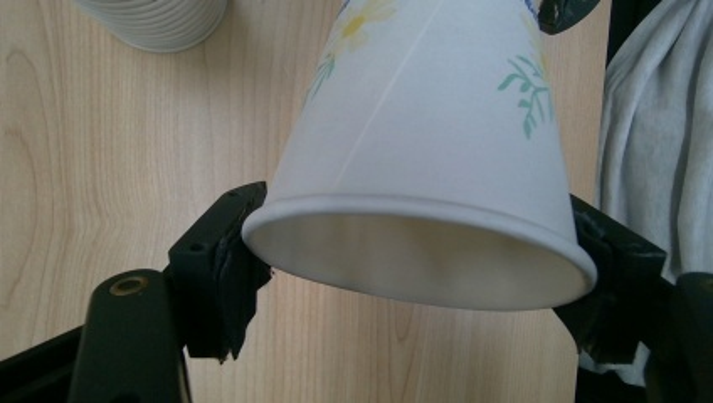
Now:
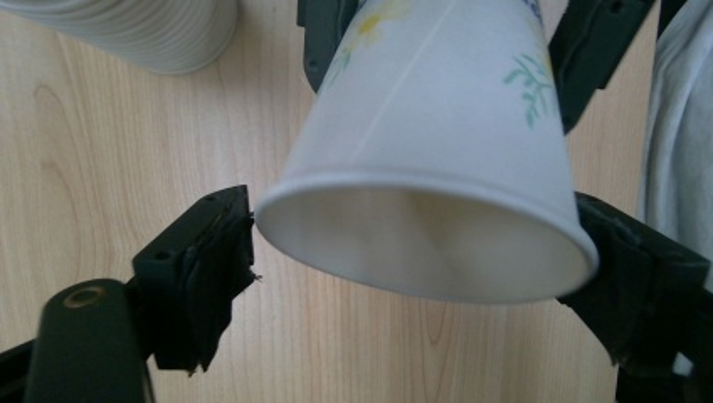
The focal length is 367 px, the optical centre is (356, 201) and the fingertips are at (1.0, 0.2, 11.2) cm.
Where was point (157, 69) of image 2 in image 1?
[141, 45]
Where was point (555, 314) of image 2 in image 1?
[519, 316]
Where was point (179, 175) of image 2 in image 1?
[153, 153]
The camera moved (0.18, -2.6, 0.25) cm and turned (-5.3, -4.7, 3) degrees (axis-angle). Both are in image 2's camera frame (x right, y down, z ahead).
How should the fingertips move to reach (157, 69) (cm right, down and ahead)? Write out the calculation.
In image 1: (141, 45)
Lens distortion: small
Without the rotation = (141, 45) rotated by (5.3, 4.7, -3) degrees = (163, 22)
Disparity in y = 22 - 69 = -47 px
Pixels from centre = 22 - 201 = -179 px
Depth = (focal length × move down - pixels from centre × move ahead) / disparity = (367 × (-2.6) - (-179) × 0.25) / (-47) = (-954.2 - (-44.75)) / (-47) = -909.45 / (-47) = 19.4 cm
Right of the camera = (x - centre x) × depth / focal length = (157 - 356) × 19.4 / 367 = -10.5 cm
Down from the camera = (y - centre y) × depth / focal length = (69 - 201) × 19.4 / 367 = -7.0 cm
Offset = (right, down, depth) - fingertips = (-10.5, -7.0, 19.4) - (1.0, 0.2, 11.2) = (-11.5, -7.2, 8.2) cm
Is that point where the fingertips would close? no
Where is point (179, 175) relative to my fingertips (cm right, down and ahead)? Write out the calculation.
In image 1: (153, 153)
Lens distortion: small
Without the rotation = (153, 153) rotated by (5.3, 4.7, -3) degrees = (185, 130)
Disparity in y = 130 - 175 = -45 px
Pixels from centre = 130 - 201 = -71 px
Depth = (focal length × move down - pixels from centre × move ahead) / disparity = (367 × (-2.6) - (-71) × 0.25) / (-45) = (-954.2 - (-17.75)) / (-45) = -936.45 / (-45) = 20.8 cm
Right of the camera = (x - centre x) × depth / focal length = (179 - 356) × 20.8 / 367 = -10.0 cm
Down from the camera = (y - centre y) × depth / focal length = (175 - 201) × 20.8 / 367 = -1.5 cm
Offset = (right, down, depth) - fingertips = (-10.0, -1.5, 20.8) - (1.0, 0.2, 11.2) = (-11.0, -1.7, 9.6) cm
Is that point where the fingertips would close? no
